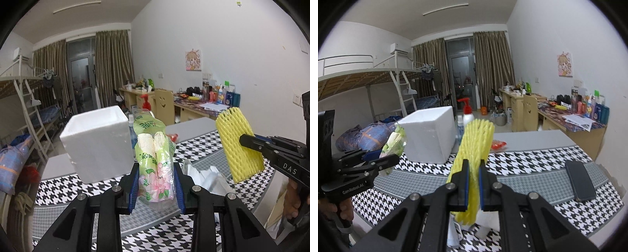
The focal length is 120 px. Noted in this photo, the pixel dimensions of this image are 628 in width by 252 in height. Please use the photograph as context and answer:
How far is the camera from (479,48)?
3097 mm

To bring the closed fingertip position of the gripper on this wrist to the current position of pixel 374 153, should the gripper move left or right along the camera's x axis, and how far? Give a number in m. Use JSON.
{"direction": "left", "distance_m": 0.179}

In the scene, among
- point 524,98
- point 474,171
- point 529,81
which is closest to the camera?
point 474,171

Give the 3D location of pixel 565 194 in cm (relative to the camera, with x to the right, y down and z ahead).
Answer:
(23.6, 15.9, 20.4)

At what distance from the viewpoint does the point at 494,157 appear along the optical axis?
0.405 meters

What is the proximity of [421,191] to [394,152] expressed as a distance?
18.1 centimetres

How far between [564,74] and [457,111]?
3.548 m

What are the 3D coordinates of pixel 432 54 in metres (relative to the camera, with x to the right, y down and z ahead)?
(-1.371, -2.604, 3.218)

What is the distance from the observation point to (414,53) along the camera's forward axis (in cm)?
320.8

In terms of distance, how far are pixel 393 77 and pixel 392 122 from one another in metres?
0.752

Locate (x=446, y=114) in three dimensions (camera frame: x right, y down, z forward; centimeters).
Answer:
(-9.7, -6.4, 41.5)

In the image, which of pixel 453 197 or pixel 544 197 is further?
pixel 544 197

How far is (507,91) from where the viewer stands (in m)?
2.529

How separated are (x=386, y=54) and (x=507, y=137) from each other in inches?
143.87

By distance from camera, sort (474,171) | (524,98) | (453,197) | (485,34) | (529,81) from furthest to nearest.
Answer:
(485,34)
(529,81)
(524,98)
(474,171)
(453,197)

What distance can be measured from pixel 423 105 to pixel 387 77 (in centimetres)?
141.6

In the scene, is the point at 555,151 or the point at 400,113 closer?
the point at 555,151

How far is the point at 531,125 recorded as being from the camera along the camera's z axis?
1.142 m

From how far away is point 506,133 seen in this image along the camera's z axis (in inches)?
22.25

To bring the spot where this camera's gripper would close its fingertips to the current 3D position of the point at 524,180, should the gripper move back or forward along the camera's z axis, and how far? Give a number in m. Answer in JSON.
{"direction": "forward", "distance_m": 0.155}

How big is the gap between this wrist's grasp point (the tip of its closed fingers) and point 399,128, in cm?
14.5

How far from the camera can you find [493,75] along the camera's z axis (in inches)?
135.76

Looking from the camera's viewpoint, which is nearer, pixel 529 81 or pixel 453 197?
pixel 453 197

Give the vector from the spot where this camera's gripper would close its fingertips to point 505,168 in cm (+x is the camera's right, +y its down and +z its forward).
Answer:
(9.9, 7.6, 21.5)

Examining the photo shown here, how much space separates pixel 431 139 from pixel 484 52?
3.818m

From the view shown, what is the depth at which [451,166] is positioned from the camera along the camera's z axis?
38.4 centimetres

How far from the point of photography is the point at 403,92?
1862 millimetres
